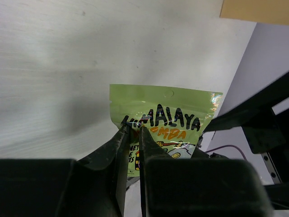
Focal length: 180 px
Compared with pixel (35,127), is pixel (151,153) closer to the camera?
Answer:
Yes.
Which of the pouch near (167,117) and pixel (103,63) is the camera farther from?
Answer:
That's pixel (103,63).
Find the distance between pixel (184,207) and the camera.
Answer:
Around 29 mm.
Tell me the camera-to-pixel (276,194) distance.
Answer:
About 169 mm from the camera.
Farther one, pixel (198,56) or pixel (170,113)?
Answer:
Pixel (198,56).
